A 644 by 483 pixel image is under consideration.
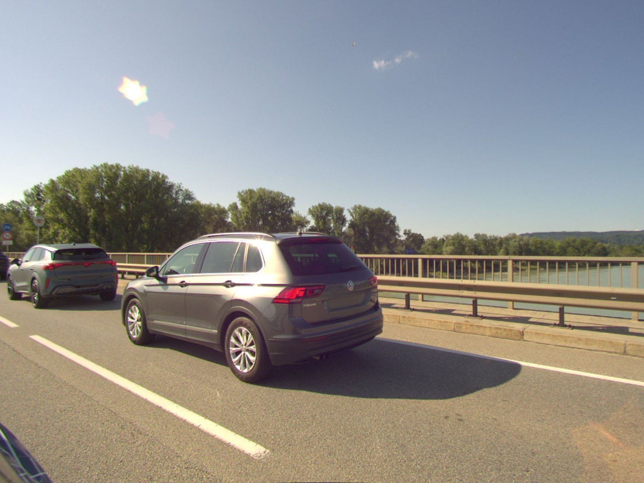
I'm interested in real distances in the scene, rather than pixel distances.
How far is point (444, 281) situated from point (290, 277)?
3857 millimetres

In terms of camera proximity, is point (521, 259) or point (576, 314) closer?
point (576, 314)

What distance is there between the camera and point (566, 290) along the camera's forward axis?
5763mm

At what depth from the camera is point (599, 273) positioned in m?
6.77

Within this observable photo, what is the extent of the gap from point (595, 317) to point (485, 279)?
192cm

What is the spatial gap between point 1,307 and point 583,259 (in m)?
13.4

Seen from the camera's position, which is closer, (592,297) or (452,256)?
(592,297)

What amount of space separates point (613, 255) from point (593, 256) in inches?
10.8

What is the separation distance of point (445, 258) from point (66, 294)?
878 centimetres

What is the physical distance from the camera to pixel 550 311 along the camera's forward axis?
7.26 meters

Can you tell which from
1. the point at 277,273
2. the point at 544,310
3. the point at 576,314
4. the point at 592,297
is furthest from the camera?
the point at 544,310

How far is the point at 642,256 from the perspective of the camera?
6318 mm

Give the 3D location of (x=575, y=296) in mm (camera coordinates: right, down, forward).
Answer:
(3649, 762, 5764)

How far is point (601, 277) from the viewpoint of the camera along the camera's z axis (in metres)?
6.67

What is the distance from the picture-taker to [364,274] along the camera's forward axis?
4.25 meters

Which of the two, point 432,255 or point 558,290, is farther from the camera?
point 432,255

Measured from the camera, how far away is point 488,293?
21.4ft

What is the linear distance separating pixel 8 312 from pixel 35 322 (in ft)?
6.29

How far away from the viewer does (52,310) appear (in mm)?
9765

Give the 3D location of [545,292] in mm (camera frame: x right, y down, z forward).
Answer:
(3372, 741, 6029)

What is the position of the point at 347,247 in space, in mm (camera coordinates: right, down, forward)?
(303, 64, 4601)

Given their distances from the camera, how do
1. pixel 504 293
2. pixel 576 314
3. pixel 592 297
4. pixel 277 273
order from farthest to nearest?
pixel 576 314 → pixel 504 293 → pixel 592 297 → pixel 277 273

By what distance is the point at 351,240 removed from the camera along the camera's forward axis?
475cm
